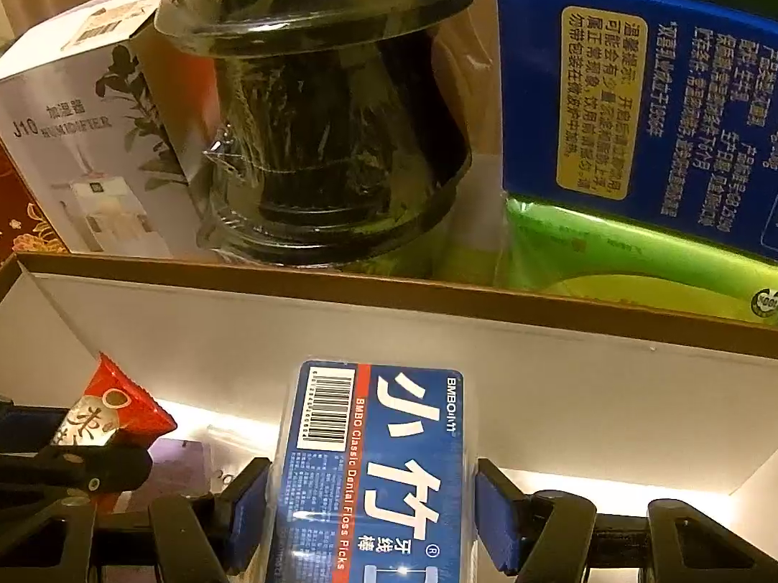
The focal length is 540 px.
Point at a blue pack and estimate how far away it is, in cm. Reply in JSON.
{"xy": [370, 539], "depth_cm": 11.5}
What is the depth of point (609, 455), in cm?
19.9
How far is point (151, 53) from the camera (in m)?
0.202
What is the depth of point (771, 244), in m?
0.158
